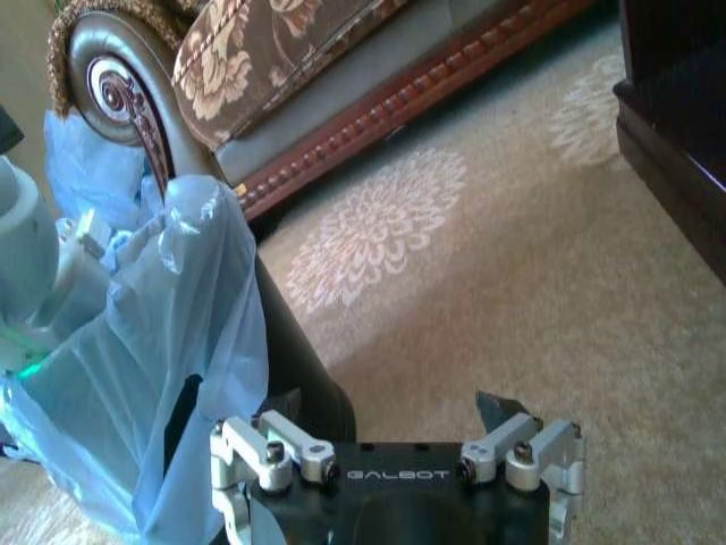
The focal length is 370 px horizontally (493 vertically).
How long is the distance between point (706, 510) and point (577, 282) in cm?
20.8

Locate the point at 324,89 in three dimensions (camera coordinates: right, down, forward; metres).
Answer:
(-0.100, -0.342, 0.884)

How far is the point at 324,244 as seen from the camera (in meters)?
0.890

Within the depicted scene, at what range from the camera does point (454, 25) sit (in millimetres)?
791

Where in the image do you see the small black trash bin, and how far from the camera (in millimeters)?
(297, 363), 397 millimeters

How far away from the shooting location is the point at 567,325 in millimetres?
389

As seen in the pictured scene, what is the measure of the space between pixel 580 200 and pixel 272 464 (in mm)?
515

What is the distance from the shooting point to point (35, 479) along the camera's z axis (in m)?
0.902

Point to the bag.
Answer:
[170,375]

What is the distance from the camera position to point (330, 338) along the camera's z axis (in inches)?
24.38

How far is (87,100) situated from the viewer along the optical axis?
3.223ft

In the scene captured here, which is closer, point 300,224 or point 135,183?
point 300,224

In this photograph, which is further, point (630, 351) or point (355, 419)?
point (355, 419)

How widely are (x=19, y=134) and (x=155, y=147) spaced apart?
150.4 cm

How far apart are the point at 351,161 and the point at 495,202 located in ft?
2.248

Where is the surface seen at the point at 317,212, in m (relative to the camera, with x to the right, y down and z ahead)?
(-0.144, -0.144, 1.068)

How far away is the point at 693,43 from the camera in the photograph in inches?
17.33

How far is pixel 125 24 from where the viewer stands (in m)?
0.902

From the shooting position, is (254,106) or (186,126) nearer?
(254,106)
